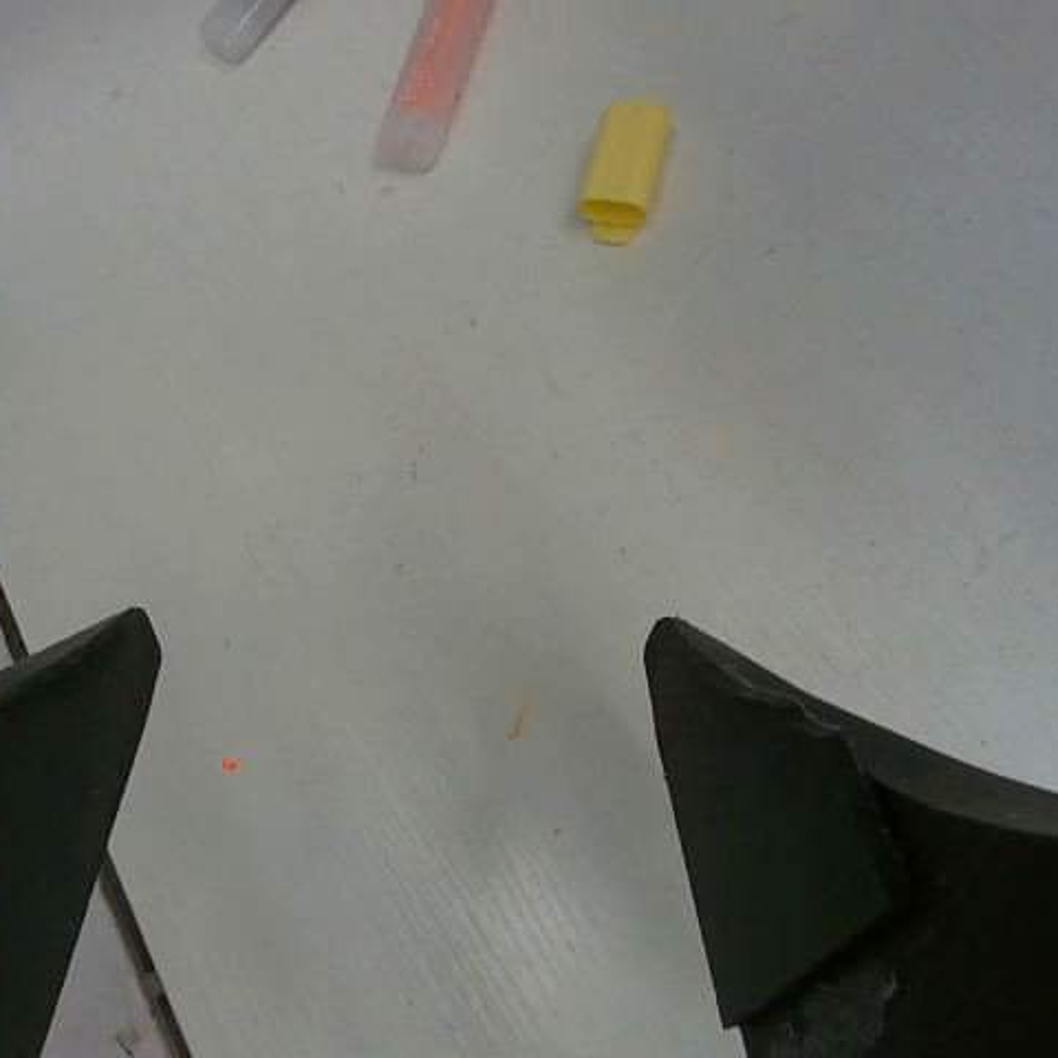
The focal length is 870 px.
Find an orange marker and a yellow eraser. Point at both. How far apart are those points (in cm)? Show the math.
Orange marker: pixel (437, 76), depth ≈ 31.5 cm
Yellow eraser: pixel (629, 170), depth ≈ 28.1 cm
Offset across the image ≈ 8.0 cm
Depth offset = 31.5 − 28.1 = 3.4 cm
Straight-line distance = √(offset across the image² + depth offset²) = √(8.0² + 3.4²) = 8.7 cm
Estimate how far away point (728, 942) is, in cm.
11.1
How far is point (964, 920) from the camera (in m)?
0.062
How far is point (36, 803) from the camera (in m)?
0.107
